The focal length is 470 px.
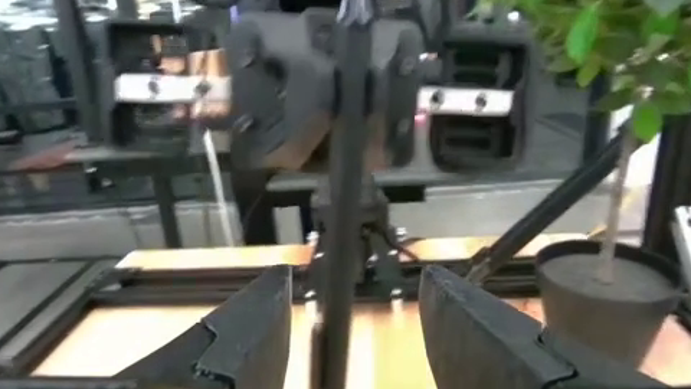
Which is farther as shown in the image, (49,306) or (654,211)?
(49,306)

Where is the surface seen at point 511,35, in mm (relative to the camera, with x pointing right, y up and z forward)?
(70, 67, 202)

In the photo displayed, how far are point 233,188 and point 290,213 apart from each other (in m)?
0.128

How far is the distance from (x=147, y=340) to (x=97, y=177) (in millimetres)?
585

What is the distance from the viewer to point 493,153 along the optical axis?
0.723 feet

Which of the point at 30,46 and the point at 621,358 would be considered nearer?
the point at 621,358

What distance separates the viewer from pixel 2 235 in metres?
3.245

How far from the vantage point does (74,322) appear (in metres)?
0.588

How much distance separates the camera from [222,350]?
2.51 inches

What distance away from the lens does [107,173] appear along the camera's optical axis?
0.978 metres

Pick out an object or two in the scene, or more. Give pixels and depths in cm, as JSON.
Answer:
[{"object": "black pen", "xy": [340, 202], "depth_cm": 13.5}]

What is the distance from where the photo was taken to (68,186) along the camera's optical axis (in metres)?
3.314

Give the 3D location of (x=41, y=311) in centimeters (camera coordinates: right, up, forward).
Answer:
(-154.1, -59.3, 223.0)

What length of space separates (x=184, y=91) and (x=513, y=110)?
143 millimetres

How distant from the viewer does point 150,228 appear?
3207mm

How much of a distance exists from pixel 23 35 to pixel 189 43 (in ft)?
12.569

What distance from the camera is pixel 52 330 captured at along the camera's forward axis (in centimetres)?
55.6

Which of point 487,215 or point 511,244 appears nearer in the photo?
point 511,244
